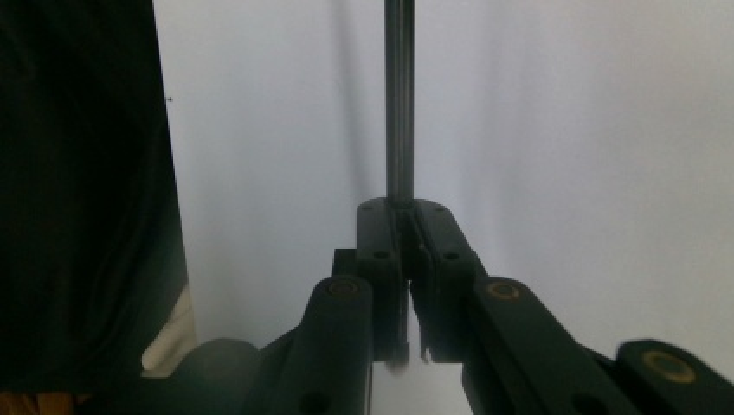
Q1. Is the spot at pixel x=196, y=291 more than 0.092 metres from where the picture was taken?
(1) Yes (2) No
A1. (1)

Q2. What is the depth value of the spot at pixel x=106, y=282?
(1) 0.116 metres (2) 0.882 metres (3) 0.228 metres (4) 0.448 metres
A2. (3)

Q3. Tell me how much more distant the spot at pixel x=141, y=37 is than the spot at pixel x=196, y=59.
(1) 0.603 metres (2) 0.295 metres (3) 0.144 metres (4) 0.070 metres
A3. (4)

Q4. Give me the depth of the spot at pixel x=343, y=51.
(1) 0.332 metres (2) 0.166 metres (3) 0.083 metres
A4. (2)

